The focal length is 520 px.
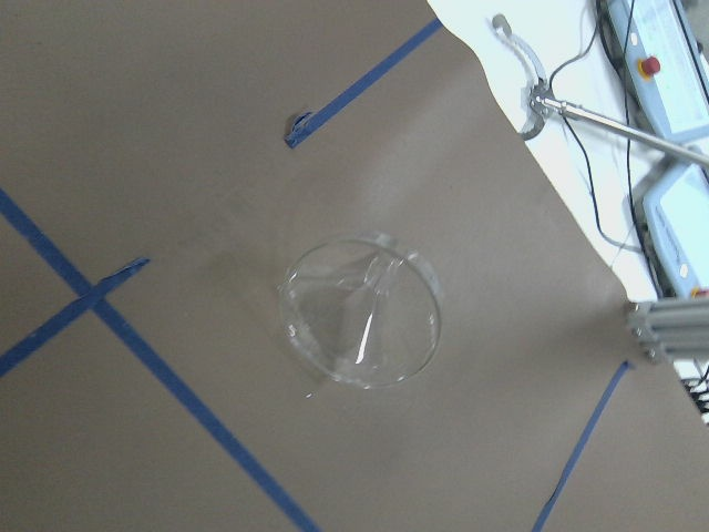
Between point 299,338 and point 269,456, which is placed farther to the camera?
point 299,338

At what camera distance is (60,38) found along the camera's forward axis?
12.99 inches

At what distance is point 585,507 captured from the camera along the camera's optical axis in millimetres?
497

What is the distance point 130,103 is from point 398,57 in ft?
0.787

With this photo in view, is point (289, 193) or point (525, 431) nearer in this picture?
point (289, 193)

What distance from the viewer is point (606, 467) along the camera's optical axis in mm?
521

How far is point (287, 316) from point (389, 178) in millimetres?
152

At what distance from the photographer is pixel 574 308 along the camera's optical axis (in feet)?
1.742

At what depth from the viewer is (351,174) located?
42.3 centimetres

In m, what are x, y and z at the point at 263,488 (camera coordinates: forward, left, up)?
(0.347, 0.062, -0.147)

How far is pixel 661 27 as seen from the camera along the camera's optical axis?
85.6cm

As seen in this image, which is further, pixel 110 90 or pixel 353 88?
pixel 353 88

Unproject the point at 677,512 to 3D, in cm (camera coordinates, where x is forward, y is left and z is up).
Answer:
(56.9, -35.9, -27.1)

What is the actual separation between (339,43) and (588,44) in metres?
0.547

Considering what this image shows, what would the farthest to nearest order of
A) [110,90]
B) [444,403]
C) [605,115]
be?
[605,115] → [444,403] → [110,90]

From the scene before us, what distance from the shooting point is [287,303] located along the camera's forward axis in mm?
377

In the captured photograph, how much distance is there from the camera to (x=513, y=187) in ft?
1.685

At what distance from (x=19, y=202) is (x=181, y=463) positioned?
186 millimetres

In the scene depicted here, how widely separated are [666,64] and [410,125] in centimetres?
63.5

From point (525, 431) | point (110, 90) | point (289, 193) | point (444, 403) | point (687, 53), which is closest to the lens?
point (110, 90)

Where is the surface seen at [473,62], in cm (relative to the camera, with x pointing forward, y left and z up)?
(51.1, -11.8, 20.5)

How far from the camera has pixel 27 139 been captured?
12.26 inches

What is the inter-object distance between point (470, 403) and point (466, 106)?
27.9cm
